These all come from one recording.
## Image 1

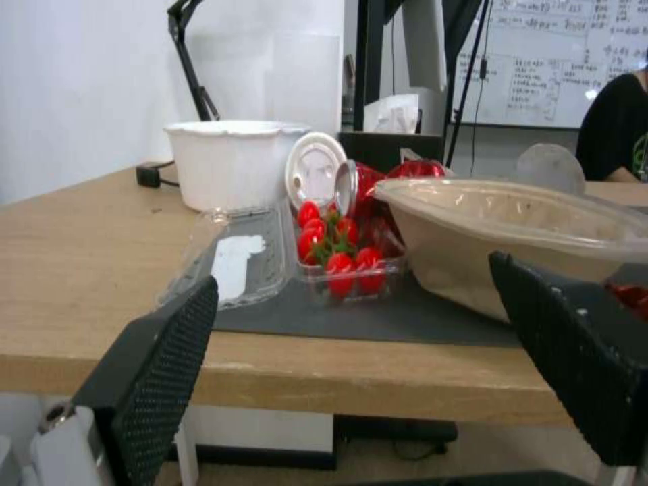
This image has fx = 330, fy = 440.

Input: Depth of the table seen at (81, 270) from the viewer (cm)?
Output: 31.1 cm
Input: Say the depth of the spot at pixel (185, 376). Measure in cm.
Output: 9.0 cm
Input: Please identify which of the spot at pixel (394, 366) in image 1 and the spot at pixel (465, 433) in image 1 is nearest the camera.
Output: the spot at pixel (394, 366) in image 1
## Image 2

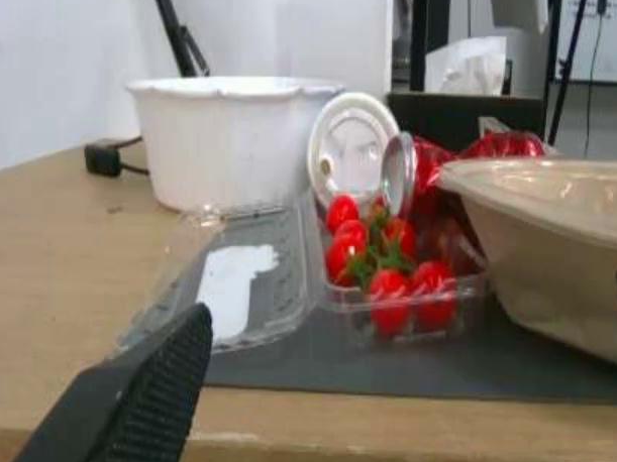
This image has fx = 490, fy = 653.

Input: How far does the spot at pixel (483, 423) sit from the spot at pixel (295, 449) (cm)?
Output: 8.3 cm
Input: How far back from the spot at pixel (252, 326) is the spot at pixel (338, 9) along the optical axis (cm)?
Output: 48.7 cm
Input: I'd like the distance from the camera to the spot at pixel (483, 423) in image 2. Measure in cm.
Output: 21.0 cm
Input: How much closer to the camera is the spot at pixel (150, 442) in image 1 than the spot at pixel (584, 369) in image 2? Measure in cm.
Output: 16.5 cm
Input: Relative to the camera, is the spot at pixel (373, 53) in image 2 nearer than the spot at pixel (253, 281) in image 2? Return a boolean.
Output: false
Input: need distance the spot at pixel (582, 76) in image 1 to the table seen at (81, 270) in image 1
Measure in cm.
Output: 315.4 cm
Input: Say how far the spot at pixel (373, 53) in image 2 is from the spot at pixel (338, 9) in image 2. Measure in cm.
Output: 7.2 cm
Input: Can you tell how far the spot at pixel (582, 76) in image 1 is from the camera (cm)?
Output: 241.5 cm
